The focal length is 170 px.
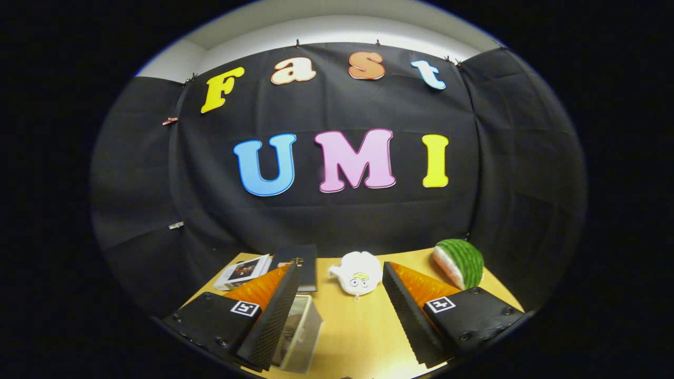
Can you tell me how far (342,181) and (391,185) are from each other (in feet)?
0.79

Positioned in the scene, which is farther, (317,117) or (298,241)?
(298,241)

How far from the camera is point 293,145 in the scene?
2.464 feet

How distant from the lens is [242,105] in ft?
2.24

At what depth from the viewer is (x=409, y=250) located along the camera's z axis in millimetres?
889

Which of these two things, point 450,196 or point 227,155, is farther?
point 450,196

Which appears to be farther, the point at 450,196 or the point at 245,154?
the point at 450,196

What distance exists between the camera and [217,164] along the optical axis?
74.6cm

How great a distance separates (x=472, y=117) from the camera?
736 mm

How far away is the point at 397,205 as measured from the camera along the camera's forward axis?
832 mm

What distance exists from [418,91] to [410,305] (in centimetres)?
103.1

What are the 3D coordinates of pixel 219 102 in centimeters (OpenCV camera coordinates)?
(-71.9, -63.1, 66.3)

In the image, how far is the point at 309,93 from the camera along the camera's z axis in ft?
2.29

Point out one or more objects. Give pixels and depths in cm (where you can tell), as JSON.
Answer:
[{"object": "white plush toy", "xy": [358, 278], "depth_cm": 47.6}, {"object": "yellow table", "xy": [358, 337]}, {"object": "clear storage box", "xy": [301, 333]}, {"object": "white book", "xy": [243, 271], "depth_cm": 51.4}, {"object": "watermelon-slice toy", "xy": [459, 261], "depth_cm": 42.0}, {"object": "dark book", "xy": [301, 263], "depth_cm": 53.5}]

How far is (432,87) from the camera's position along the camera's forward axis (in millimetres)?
696

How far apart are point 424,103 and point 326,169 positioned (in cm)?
66.7

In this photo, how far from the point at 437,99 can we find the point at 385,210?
783mm

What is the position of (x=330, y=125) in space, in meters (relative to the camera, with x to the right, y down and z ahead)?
(-0.055, -0.377, 0.739)
